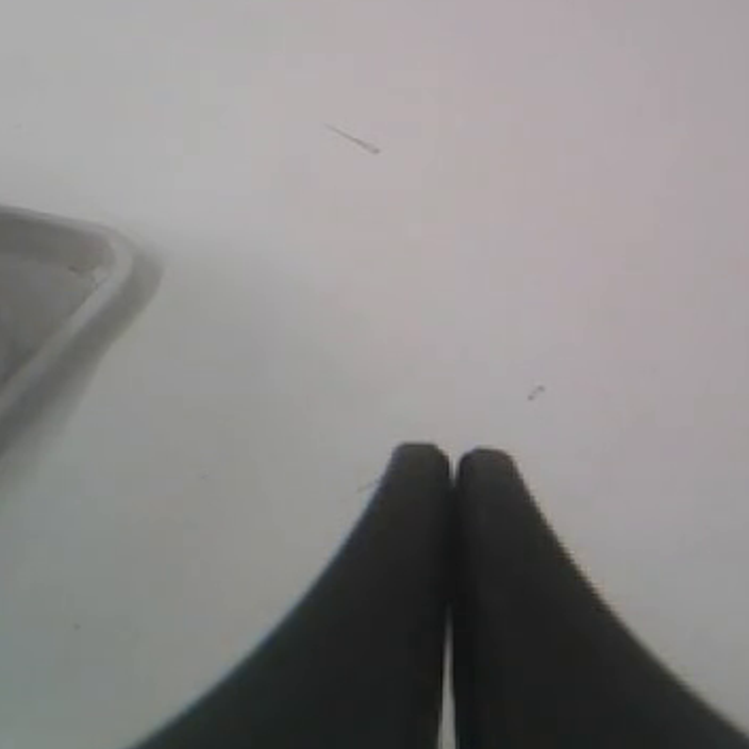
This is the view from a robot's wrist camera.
Prompt: Forward gap along the tool axis between gripper tips and the tray @ x=41, y=303? (in m) Tell me briefly.
Response: About 0.261 meters along the axis.

Prompt: is the tray @ x=41, y=303 more right than the gripper fingers
Reply YES or NO.
Response: NO

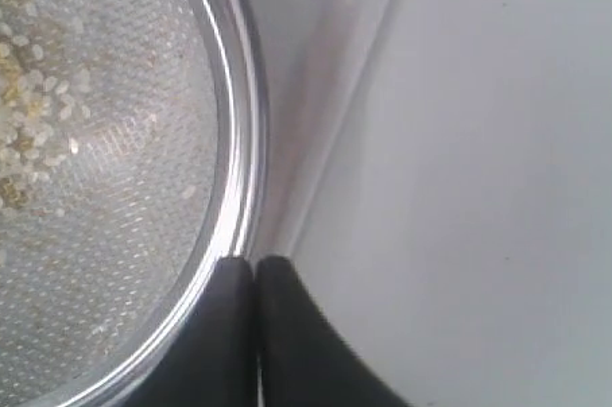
Prompt: Forward gap along the tool axis between gripper tips and the tray @ x=341, y=24? (in m) Tell me briefly.
Response: About 0.117 meters along the axis.

Prompt: is the tray @ x=341, y=24 more right than the gripper fingers
Reply YES or NO.
Response: YES

